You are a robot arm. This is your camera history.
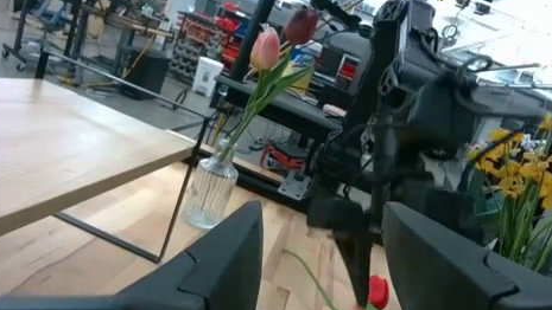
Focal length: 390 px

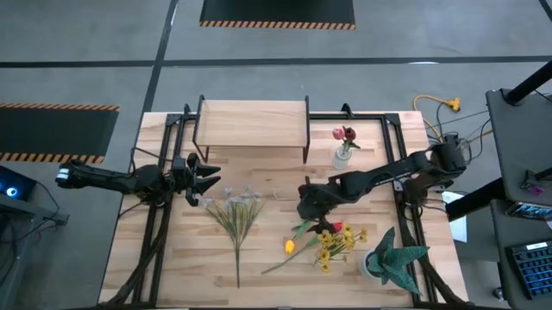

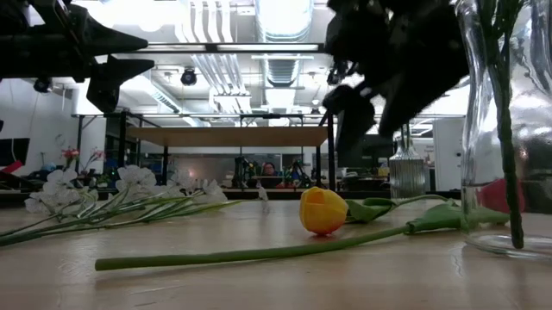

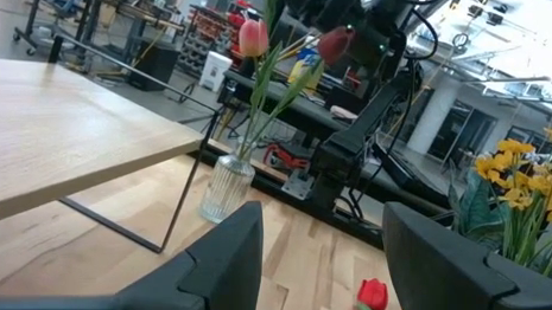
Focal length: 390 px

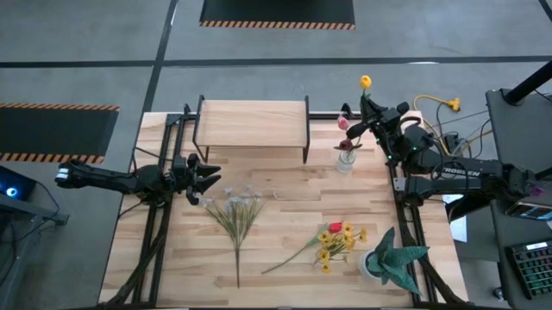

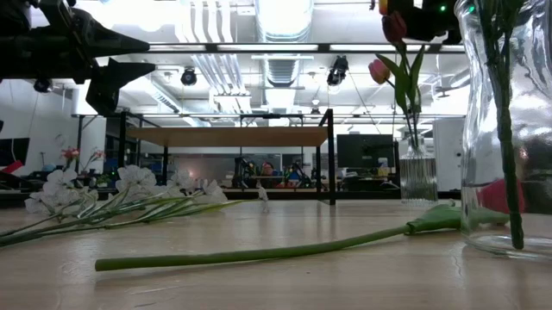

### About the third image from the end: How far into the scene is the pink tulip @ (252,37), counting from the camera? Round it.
around 57 centimeters

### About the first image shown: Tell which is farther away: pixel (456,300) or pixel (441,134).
pixel (441,134)

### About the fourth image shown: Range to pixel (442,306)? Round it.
around 7 centimeters

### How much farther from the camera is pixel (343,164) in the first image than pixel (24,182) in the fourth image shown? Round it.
52 centimeters

